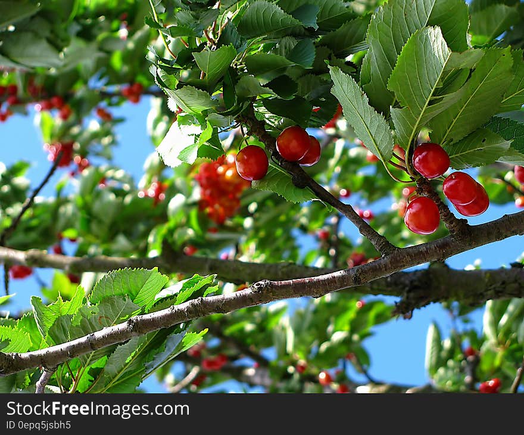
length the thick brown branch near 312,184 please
about 12.6 centimeters
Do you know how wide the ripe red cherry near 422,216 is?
about 2.0 centimeters
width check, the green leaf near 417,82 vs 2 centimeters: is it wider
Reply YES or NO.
YES
